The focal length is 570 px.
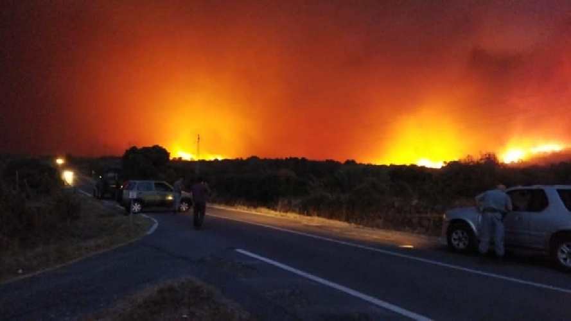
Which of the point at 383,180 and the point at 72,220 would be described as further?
the point at 383,180

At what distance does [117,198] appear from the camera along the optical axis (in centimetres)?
3625

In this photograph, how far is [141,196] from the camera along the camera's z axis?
29.4 m

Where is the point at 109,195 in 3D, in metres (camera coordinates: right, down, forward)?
(-13.16, 2.62, 42.81)

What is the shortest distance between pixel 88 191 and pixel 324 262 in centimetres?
4593

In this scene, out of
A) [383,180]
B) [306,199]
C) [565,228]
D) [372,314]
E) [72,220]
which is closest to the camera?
[372,314]

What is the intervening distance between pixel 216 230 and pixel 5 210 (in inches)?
257

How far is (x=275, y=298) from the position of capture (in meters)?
8.38

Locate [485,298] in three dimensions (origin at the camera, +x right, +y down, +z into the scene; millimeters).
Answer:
(3077, 2125, 8789)

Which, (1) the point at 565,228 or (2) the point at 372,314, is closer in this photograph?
(2) the point at 372,314

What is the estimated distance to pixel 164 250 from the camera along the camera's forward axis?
43.8 feet

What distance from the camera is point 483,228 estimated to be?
13531 mm

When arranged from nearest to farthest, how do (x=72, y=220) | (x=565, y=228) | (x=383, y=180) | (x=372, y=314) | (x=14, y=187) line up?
(x=372, y=314)
(x=565, y=228)
(x=72, y=220)
(x=14, y=187)
(x=383, y=180)

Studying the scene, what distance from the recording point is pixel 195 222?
19.9m

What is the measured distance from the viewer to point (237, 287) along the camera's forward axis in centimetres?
898

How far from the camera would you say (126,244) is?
1440 centimetres

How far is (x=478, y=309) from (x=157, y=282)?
4.80 meters

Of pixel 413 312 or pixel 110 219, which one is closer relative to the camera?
pixel 413 312

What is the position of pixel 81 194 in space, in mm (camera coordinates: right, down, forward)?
(-16450, 2724, 46250)

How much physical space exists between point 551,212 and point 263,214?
1782cm

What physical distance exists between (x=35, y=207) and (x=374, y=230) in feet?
38.2

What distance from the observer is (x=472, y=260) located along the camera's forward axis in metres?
13.3

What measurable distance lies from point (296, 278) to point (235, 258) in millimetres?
2535
